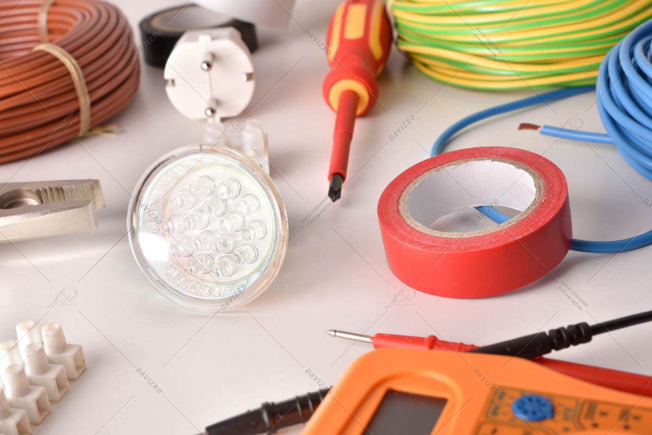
Between the tape roll cardboard core and the spot at pixel (316, 369), which is further from where the shot was taken?
1) the spot at pixel (316, 369)
2) the tape roll cardboard core
2) the tape roll cardboard core
Report the depth value at the red insulation tape roll at (470, 247).
1) 629 millimetres
2) 292 millimetres
2) 292 millimetres
how far away is the spot at pixel (295, 287) from the camera in this shot
1) 179 millimetres
2) 58 millimetres
3) 102 millimetres
4) 314 millimetres
4) 314 millimetres
What's the distance between the led bulb lens at (207, 227) and the red insulation tape roll at (470, 247)?
1) 77 millimetres
2) 46 millimetres
3) 128 millimetres
1) 77 millimetres
